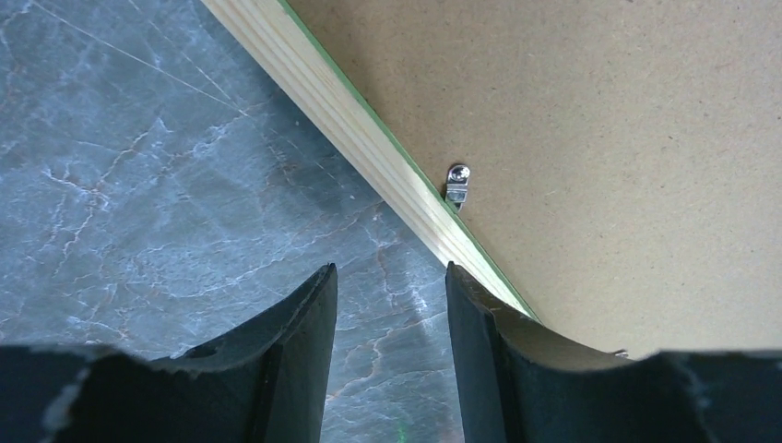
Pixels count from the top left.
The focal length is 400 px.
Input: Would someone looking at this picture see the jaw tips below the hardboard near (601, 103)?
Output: yes
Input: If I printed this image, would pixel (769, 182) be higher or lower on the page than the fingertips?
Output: higher
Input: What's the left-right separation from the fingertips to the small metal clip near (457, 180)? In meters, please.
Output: right 0.025 meters
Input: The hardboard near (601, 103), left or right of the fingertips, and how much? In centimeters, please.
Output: right 7.2 centimeters
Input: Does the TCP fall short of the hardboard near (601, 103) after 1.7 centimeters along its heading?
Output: yes
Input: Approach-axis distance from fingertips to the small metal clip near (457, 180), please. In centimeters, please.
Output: 2.7 centimeters
